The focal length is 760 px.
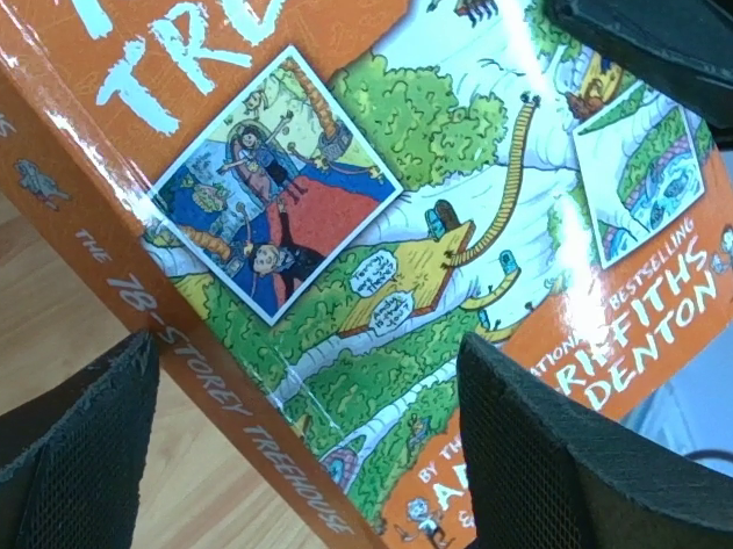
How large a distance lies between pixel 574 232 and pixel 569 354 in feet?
0.105

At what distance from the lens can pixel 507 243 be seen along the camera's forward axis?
175mm

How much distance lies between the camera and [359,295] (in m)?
0.156

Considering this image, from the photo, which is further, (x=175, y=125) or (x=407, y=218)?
(x=407, y=218)

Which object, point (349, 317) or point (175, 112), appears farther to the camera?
point (349, 317)

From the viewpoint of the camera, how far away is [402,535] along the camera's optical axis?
177mm

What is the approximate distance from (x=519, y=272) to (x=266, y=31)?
0.084m

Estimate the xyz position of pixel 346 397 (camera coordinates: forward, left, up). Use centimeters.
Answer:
(16.0, 0.5, -2.6)

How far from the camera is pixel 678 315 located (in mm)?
217

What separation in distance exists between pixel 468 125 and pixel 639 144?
5.5 cm

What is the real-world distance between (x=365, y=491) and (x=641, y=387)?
9.2 cm

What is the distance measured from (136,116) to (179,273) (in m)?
0.028

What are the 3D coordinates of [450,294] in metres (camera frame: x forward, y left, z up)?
(0.169, -0.018, -0.004)

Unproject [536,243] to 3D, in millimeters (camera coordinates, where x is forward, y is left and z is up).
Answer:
(180, -39, 7)

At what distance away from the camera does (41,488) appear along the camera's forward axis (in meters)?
0.084

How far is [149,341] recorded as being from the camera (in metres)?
0.140

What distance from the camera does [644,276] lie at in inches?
8.06

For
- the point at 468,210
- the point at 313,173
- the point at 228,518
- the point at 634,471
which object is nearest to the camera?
the point at 634,471

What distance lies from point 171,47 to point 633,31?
10.3cm

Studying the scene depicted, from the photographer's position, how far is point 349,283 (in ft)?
0.503

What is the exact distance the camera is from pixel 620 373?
209 mm

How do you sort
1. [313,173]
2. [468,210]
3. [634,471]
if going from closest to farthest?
1. [634,471]
2. [313,173]
3. [468,210]
